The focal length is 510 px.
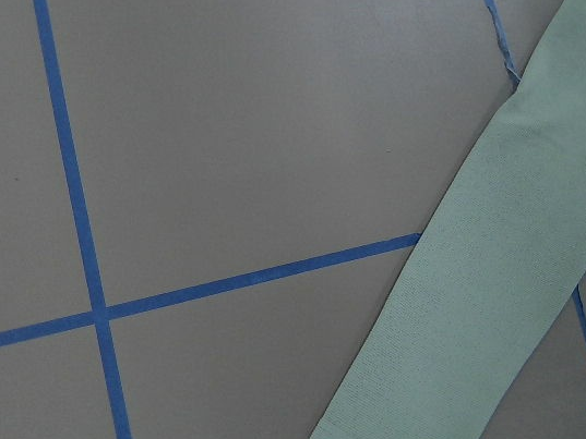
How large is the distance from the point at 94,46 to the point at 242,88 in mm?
121

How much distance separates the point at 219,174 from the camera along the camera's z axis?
0.41 meters

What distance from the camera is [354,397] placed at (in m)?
0.40

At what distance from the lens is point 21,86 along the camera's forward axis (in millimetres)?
387

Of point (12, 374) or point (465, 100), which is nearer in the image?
point (12, 374)

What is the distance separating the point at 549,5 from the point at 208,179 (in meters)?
0.38

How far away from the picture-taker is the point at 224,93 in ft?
1.37

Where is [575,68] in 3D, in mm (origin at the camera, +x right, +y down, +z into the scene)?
(277, -149, 491)

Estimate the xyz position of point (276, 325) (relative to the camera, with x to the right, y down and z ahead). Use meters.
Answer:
(-0.013, 0.083, 0.401)

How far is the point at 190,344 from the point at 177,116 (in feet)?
0.59

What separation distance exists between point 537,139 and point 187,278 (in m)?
0.34

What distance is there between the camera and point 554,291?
452mm

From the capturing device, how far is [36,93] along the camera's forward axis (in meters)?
0.39

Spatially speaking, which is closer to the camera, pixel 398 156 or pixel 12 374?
pixel 12 374

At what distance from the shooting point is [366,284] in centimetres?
42.1

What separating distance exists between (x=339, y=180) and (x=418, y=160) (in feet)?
0.25

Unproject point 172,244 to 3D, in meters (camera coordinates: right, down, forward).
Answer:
(-0.093, 0.019, 0.393)

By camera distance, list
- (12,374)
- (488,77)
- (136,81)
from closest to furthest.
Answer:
(12,374) < (136,81) < (488,77)

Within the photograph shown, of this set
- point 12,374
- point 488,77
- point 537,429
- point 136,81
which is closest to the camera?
point 12,374

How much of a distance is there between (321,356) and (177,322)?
0.380 feet

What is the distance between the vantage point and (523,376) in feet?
1.43

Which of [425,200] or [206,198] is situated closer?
[206,198]

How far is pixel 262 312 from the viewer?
40.0 cm
